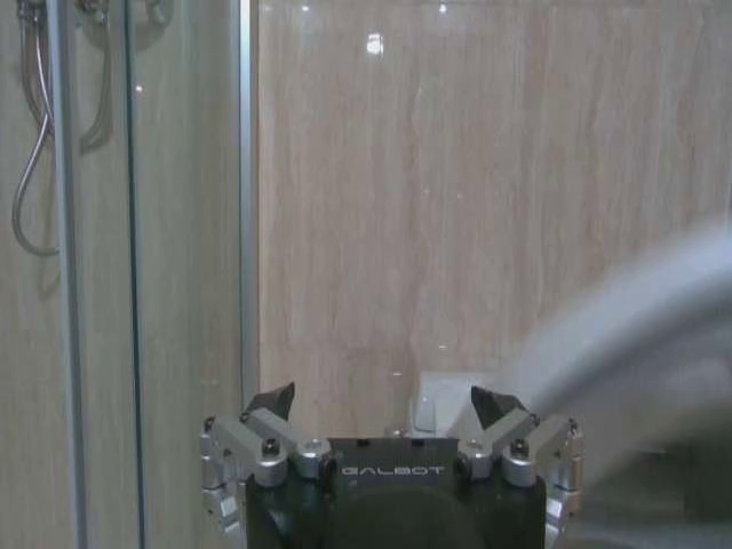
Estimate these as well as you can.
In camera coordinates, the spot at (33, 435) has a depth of 78.8 cm.
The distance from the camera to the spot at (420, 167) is 77.1 cm.
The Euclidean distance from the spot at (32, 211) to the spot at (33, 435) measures 36.5 cm.
